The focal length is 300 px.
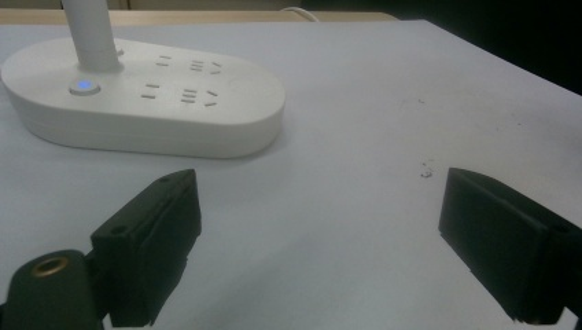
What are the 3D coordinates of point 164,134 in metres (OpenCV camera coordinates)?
(-0.079, -0.019, 0.184)

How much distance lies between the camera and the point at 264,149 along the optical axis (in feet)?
0.73

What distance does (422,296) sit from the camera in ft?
0.53

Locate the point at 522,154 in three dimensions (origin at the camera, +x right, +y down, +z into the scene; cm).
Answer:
(23.3, -1.1, 29.8)

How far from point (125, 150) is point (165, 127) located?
33 mm

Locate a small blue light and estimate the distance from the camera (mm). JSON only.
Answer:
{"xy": [84, 87], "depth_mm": 177}

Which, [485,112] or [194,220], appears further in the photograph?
[485,112]

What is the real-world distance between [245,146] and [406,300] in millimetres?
134

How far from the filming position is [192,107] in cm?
18.9

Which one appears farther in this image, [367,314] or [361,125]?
[361,125]

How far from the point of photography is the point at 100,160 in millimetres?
182

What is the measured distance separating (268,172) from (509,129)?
0.30 metres

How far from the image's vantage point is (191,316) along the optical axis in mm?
130

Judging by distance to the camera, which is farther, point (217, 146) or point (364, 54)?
point (364, 54)

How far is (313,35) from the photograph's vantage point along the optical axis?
415mm

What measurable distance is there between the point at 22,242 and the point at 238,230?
100 millimetres

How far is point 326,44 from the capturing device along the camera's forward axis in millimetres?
399

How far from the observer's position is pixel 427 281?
0.552 ft
